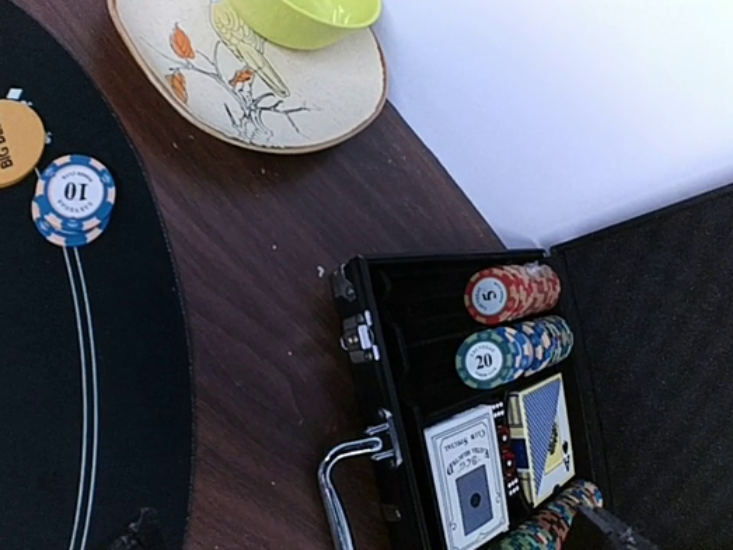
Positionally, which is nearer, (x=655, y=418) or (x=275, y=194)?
(x=275, y=194)

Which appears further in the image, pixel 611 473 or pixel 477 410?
pixel 611 473

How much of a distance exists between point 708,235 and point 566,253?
12.4 centimetres

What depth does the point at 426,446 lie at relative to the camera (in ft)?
0.798

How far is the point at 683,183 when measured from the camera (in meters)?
0.300

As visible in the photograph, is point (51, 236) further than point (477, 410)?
No

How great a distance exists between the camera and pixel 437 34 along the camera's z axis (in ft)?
1.052

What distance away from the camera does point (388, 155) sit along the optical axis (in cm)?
34.9

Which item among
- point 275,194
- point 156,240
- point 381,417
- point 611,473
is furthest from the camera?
point 611,473

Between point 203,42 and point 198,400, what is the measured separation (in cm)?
21.1

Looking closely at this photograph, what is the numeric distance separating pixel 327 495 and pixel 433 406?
0.088 meters

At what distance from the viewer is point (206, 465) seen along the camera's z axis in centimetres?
20.8

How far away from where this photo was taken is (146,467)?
18.8cm

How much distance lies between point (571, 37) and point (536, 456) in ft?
0.981

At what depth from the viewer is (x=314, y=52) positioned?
1.012 ft

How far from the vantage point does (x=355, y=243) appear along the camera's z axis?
0.999ft

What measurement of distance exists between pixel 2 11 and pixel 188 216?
17.4cm

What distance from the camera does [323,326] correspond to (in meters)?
0.272

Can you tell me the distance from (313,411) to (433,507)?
0.085m

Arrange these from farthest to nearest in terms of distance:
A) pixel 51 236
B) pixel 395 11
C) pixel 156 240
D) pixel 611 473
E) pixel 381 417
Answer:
pixel 611 473
pixel 395 11
pixel 381 417
pixel 156 240
pixel 51 236

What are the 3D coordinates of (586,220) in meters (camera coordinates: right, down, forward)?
(0.182, -0.046, 0.364)

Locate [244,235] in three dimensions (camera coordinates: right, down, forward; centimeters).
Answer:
(-6.7, -2.2, 25.7)

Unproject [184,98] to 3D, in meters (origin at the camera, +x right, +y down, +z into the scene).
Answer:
(-0.099, -0.096, 0.234)
